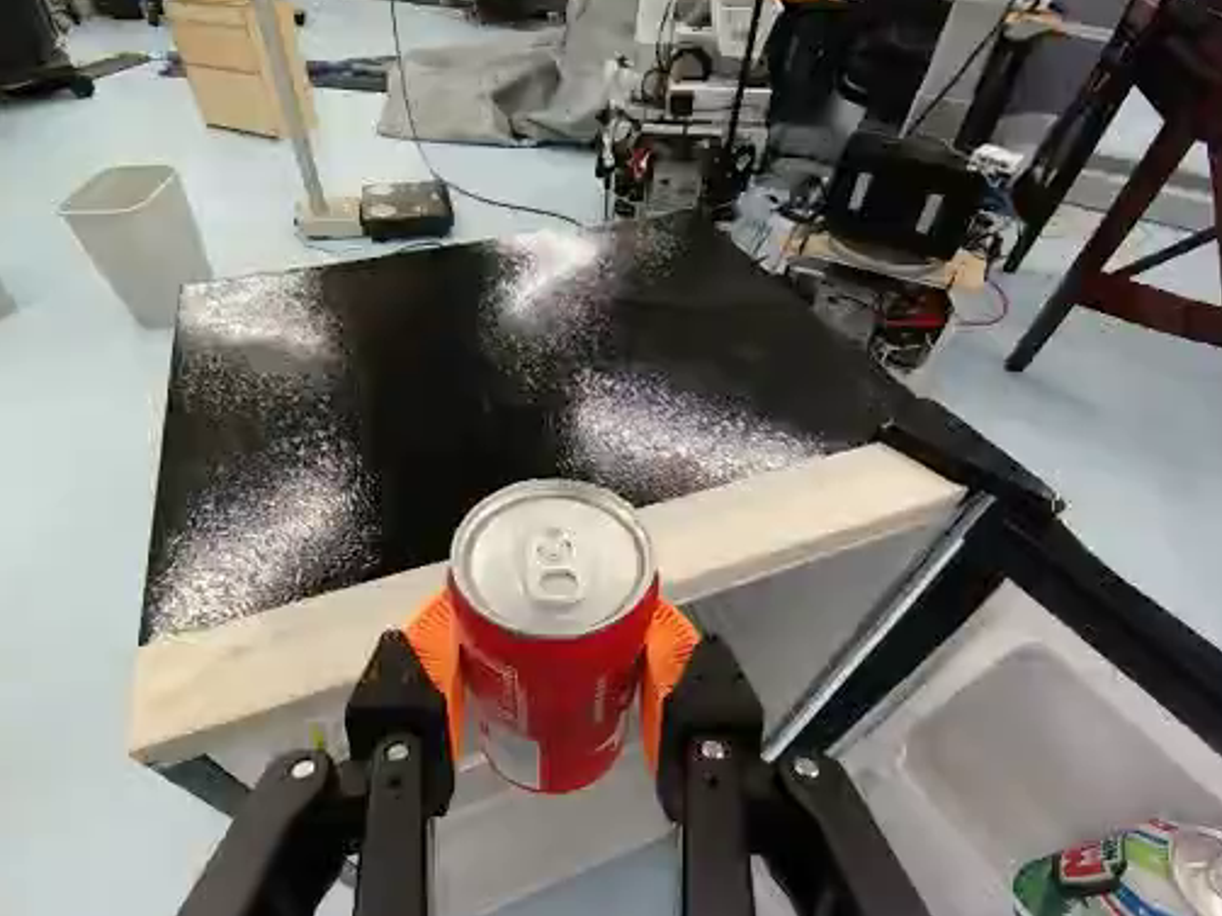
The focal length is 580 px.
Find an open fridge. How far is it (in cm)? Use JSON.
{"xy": [465, 380], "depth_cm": 39.5}
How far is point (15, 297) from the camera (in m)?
1.964
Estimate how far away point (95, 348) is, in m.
1.768
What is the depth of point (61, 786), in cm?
94.3
